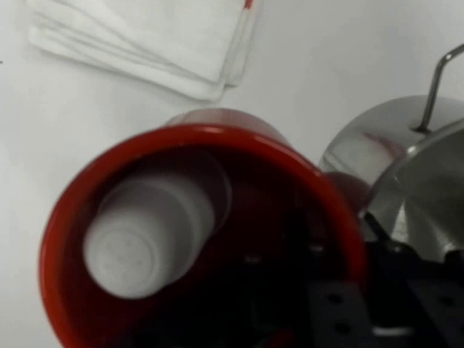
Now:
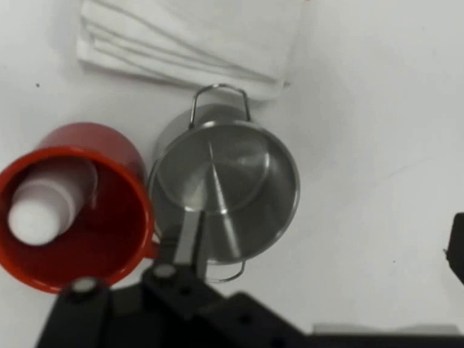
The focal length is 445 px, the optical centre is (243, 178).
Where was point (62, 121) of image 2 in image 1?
[18, 97]
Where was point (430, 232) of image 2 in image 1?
hidden
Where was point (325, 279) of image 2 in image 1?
hidden
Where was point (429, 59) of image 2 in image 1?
[370, 77]
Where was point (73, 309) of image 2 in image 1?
on the gripper
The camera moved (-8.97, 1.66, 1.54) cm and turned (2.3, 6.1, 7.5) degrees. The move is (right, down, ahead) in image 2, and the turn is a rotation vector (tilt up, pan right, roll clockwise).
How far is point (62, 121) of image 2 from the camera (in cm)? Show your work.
Same point in image 1: (18, 97)
Lens distortion: small
Without the rotation = (18, 97) rotated by (-2.3, -6.1, -7.5) degrees = (-52, 146)
Shift in x = -52 - 62 = -114 px
Pixels from centre = -52 - 243 = -295 px
Depth = (focal length × move right - pixels from centre × move ahead) / shift = (445 × (-8.97) - (-295) × 1.54) / (-114) = (-3991.65 - (-454.3)) / (-114) = -3537.35 / (-114) = 31.0 cm
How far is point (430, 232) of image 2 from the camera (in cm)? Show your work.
Same point in image 1: hidden, so can't triangulate
Estimated depth ≈ 39.5 cm
